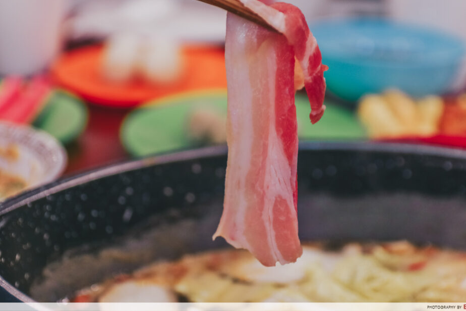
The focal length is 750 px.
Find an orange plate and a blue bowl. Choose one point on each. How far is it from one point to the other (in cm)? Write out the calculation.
Orange plate: pixel (136, 90), depth: about 81.2 cm
Blue bowl: pixel (387, 57), depth: about 83.4 cm
Gap in the image plane: about 28.0 cm
Depth gap = 83.4 - 81.2 = 2.2 cm
Straight-line distance = sqrt(gap in the image plane^2 + depth gap^2) = sqrt(28.0^2 + 2.2^2) = 28.1 cm
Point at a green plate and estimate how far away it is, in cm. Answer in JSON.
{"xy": [176, 113], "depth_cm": 73.8}
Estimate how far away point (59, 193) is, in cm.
47.5
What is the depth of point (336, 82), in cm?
79.4
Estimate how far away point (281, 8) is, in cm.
42.9
